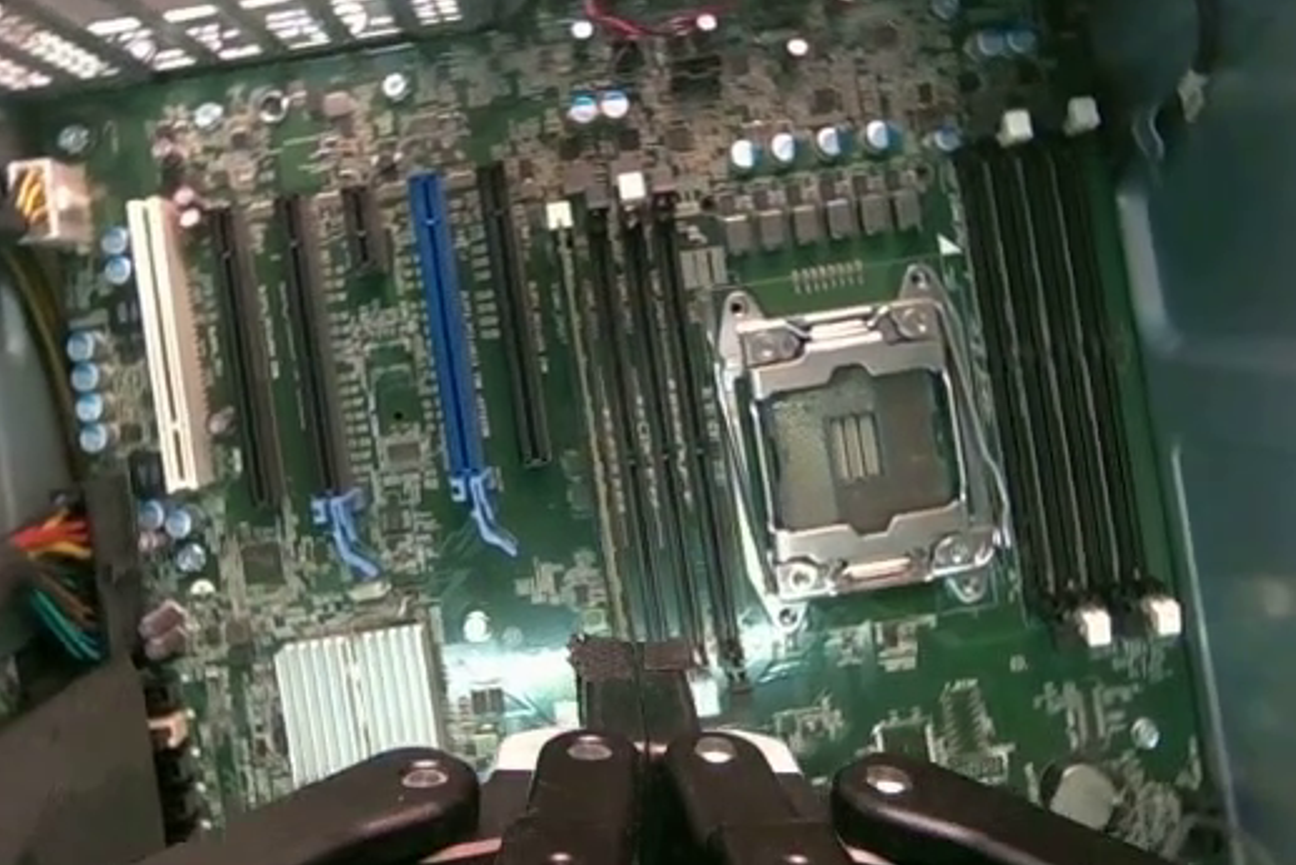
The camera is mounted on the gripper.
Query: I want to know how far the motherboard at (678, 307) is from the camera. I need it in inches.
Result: roughly 11.6in
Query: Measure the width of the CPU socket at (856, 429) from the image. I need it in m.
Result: roughly 0.072m
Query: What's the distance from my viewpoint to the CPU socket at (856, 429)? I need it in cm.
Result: roughly 29.6cm
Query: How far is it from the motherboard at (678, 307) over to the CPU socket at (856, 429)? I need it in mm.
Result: roughly 65mm
